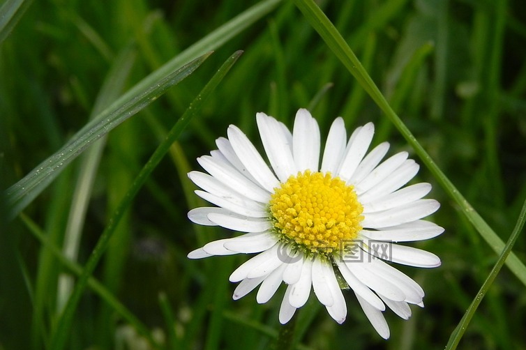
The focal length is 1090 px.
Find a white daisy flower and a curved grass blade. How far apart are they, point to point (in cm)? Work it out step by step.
White daisy flower: at (318, 216), depth ~ 9.3 cm
Curved grass blade: at (121, 210), depth ~ 9.8 cm
Gap across the image ~ 1.8 cm
Depth gap = 9.8 - 9.3 = 0.5 cm
Total distance = sqrt(gap across the image**2 + depth gap**2) = sqrt(1.8**2 + 0.5**2) = 1.9 cm
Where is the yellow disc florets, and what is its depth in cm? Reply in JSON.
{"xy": [316, 212], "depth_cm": 9.4}
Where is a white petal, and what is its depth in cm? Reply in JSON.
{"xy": [405, 232], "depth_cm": 9.6}
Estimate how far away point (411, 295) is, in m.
0.089
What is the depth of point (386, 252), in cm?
9.5
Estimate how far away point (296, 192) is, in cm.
9.5
